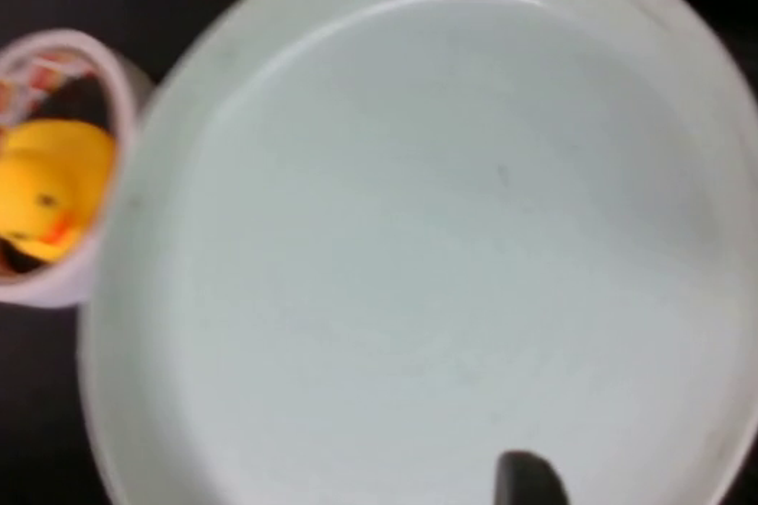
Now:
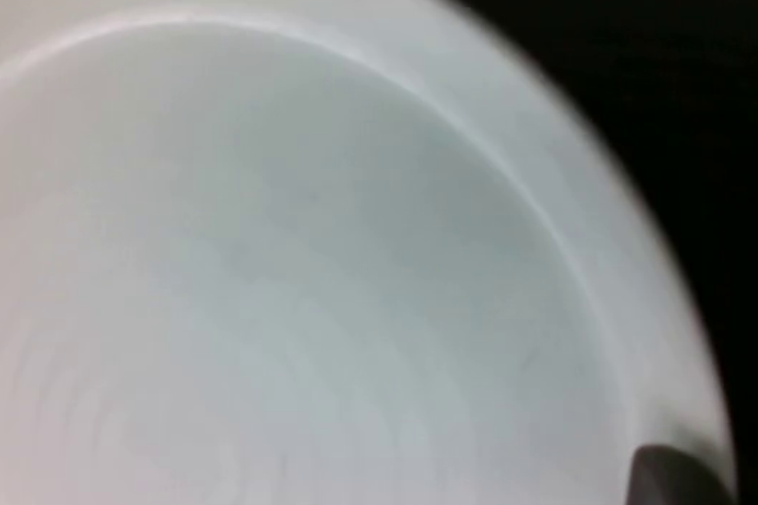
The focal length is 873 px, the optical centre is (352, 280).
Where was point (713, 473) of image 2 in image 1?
on the gripper
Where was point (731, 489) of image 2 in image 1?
on the gripper
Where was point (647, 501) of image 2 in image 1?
on the gripper
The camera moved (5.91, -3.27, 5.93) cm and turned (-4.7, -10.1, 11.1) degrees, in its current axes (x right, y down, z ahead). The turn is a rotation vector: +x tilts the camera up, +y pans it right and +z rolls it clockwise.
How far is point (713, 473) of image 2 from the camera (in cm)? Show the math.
Same point in image 1: it moves with the camera, so can't triangulate
Estimated depth ≈ 10.8 cm
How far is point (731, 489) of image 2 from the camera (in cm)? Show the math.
Same point in image 1: it moves with the camera, so can't triangulate
Estimated depth ≈ 10.7 cm
